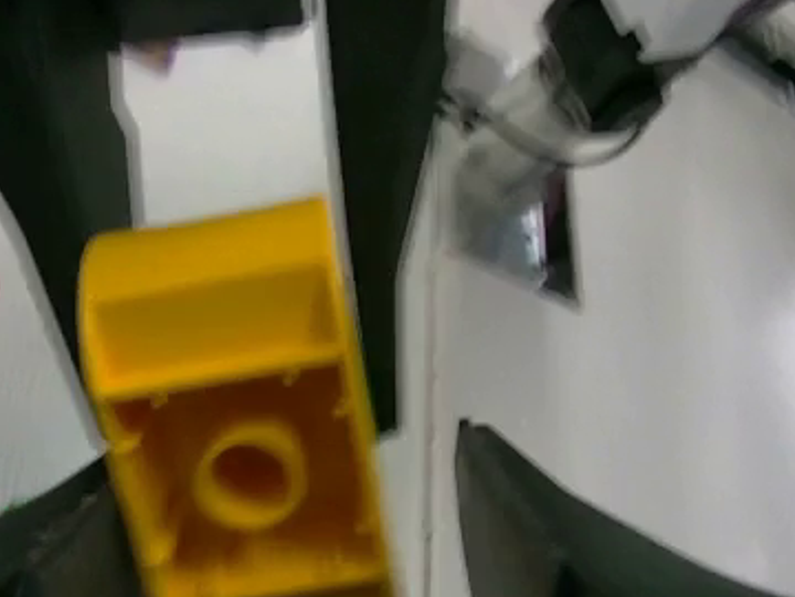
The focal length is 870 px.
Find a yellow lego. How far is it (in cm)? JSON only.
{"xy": [219, 346], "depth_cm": 10.7}
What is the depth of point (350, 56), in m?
0.112
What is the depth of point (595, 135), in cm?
53.8
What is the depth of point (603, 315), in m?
0.619
